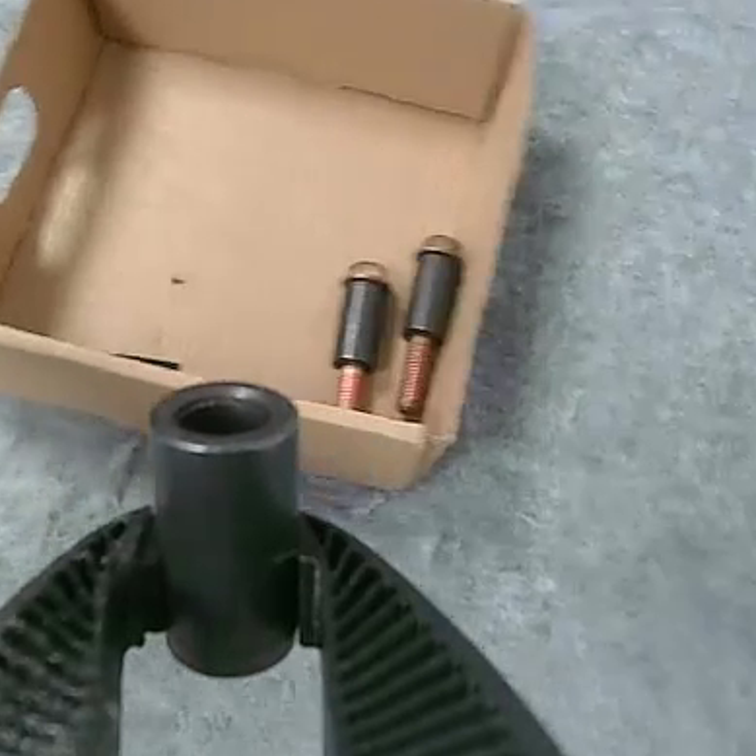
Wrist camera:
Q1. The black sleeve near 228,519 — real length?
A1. around 44 mm

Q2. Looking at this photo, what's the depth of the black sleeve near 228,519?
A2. around 121 mm

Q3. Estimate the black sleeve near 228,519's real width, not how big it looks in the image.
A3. around 21 mm

